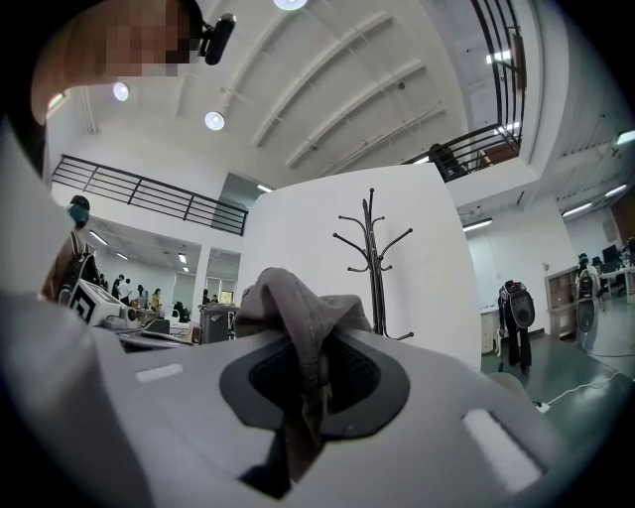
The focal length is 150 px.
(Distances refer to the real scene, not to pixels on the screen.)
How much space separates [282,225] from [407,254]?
177.7cm

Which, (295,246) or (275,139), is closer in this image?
(295,246)

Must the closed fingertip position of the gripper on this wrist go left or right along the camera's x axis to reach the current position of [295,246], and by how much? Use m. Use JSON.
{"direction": "left", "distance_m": 0.280}

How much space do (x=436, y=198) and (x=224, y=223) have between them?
15.218 feet

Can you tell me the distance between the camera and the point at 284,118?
384.6 cm

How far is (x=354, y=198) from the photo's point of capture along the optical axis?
4.143 ft

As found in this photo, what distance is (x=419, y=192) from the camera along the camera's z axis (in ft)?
2.81

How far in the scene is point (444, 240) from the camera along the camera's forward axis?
70.4 cm

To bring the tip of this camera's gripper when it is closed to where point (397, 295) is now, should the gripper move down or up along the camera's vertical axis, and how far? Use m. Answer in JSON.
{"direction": "down", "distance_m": 0.212}

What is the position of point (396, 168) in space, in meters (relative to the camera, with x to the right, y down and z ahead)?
(0.613, -0.665, 1.015)

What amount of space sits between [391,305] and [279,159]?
6553 mm

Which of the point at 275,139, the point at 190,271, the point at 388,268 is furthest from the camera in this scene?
the point at 190,271

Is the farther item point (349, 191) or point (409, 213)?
point (349, 191)

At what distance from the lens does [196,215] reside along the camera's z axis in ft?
10.52

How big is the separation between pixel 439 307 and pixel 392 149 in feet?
19.34

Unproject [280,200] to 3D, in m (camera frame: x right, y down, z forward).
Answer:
(-0.673, -0.898, 2.494)

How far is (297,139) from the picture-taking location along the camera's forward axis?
4.62 m

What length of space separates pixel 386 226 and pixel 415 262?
32.3 cm

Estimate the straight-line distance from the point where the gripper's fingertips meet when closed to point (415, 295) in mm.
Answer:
889

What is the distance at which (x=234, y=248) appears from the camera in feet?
12.04

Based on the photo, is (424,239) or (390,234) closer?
(424,239)

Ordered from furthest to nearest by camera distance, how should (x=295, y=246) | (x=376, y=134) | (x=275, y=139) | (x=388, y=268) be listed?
(x=275, y=139) → (x=376, y=134) → (x=295, y=246) → (x=388, y=268)

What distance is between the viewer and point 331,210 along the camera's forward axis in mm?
1455

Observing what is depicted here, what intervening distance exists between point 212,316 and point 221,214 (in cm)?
327.1

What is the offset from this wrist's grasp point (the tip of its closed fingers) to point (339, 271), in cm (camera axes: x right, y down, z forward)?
(18.0, 10.5, 111.1)

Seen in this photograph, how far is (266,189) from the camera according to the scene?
5.38 metres

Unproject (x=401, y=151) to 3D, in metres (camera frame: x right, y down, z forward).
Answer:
(3.027, -3.710, 4.471)
